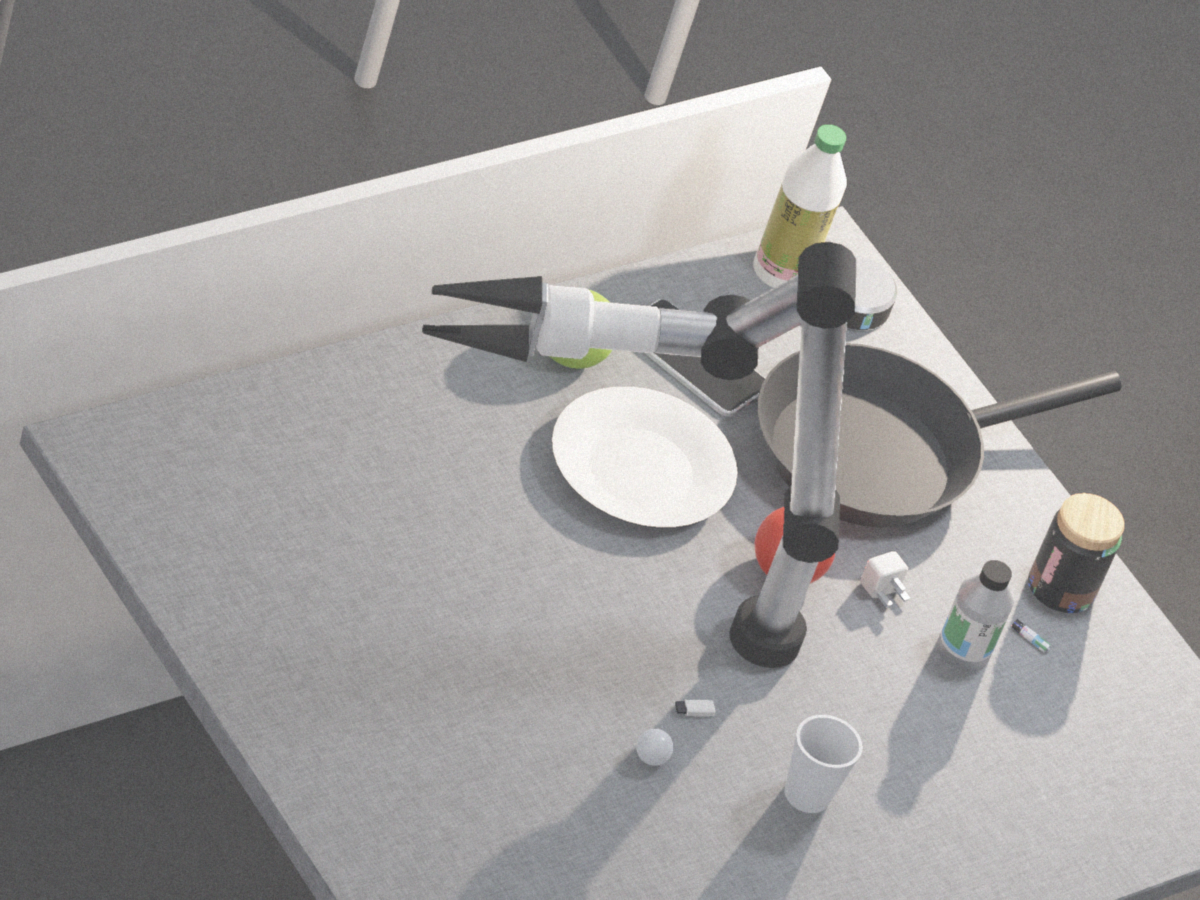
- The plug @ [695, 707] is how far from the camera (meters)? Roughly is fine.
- 5.2 metres.
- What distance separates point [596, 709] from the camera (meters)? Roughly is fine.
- 5.2 metres.
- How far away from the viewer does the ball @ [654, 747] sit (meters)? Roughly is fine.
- 5.2 metres.
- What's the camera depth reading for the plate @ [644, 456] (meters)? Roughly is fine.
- 5.5 metres.
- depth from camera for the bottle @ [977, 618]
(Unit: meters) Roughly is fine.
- 5.3 metres.
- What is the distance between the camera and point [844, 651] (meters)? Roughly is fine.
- 5.3 metres.
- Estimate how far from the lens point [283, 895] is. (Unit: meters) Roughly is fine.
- 5.8 metres.
